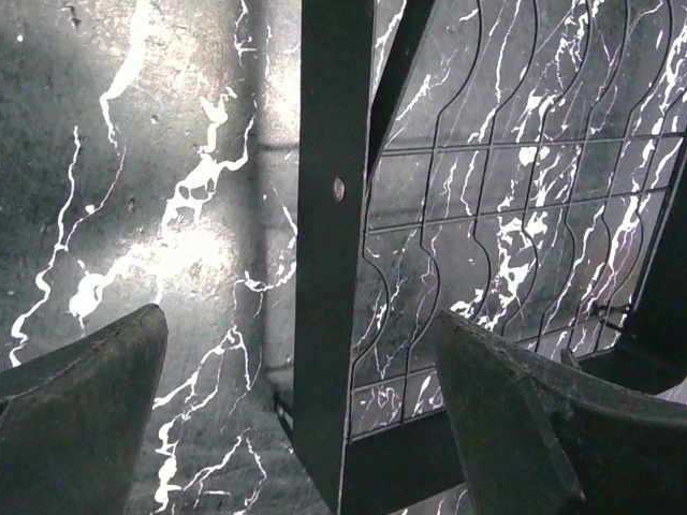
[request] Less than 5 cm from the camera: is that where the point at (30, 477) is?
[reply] no
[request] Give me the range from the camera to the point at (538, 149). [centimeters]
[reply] ~29.1 cm
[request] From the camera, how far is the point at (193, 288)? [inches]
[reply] ~8.4 in
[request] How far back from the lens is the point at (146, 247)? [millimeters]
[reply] ~196 mm
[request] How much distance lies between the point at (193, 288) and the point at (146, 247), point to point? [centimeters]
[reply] ~3.0 cm
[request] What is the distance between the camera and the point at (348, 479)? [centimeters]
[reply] ~23.5 cm
